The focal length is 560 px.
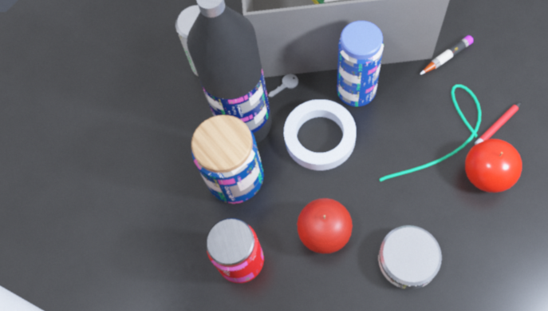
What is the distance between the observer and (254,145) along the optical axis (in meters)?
0.780

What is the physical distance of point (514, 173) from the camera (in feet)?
2.588

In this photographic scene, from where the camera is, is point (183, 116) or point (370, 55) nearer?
point (370, 55)

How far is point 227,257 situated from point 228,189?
0.380ft

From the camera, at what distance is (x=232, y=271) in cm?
74.5

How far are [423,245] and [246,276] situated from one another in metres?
0.252

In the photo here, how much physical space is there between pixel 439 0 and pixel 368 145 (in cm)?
24.3

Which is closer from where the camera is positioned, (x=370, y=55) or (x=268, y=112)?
(x=370, y=55)

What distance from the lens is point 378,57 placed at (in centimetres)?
80.2

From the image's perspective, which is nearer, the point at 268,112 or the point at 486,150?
the point at 486,150

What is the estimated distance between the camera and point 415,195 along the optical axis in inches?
33.51

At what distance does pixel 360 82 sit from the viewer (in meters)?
0.846

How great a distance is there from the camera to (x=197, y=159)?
2.491 ft

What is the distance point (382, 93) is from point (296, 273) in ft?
1.082

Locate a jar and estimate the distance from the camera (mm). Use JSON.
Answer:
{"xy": [227, 158], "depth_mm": 755}

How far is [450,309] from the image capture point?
781 millimetres

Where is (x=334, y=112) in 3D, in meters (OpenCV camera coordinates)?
(0.097, -0.069, 0.893)

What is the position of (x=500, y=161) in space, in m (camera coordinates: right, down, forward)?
(0.320, 0.008, 0.786)
